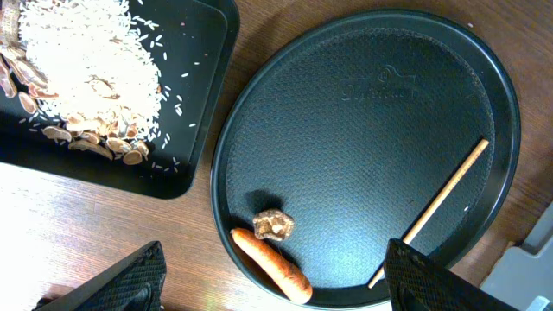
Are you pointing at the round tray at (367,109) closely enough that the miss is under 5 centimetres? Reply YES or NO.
NO
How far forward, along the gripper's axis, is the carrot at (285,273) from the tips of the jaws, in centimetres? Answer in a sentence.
To be level with the carrot at (285,273), the gripper must still advance 16.3 centimetres.
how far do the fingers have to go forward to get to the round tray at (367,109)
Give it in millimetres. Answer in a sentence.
The fingertips would come level with the round tray at (367,109) after a forward move of 225 millimetres.
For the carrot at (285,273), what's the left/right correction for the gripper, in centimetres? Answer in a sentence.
The sideways correction needed to align the end effector with the carrot at (285,273) is 1.0 centimetres to the right.
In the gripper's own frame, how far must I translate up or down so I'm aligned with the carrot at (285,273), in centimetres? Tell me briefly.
The gripper should go 19.5 centimetres down.
